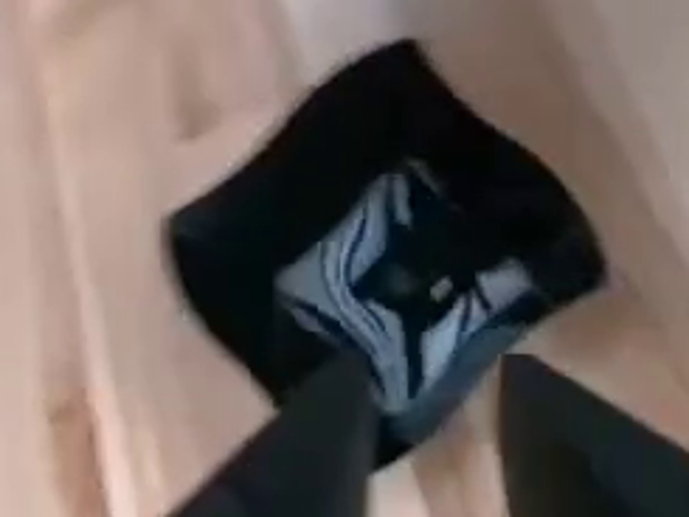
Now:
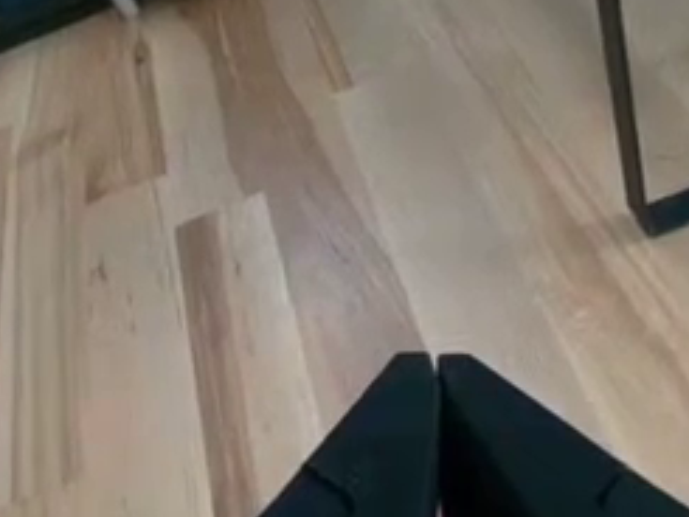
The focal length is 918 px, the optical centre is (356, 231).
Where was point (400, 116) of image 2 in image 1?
out of view
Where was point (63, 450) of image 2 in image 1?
out of view
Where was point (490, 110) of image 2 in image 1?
out of view
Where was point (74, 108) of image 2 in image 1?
out of view
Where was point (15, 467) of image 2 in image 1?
out of view
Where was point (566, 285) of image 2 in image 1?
out of view
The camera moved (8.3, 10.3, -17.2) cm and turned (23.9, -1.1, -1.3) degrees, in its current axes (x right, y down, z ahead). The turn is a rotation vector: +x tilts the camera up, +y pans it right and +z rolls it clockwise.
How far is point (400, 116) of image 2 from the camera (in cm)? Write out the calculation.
In image 1: out of view, so can't triangulate
Depth by eye ≈ 42.6 cm
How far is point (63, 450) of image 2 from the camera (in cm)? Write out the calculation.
In image 1: out of view, so can't triangulate
Depth by eye ≈ 35.2 cm
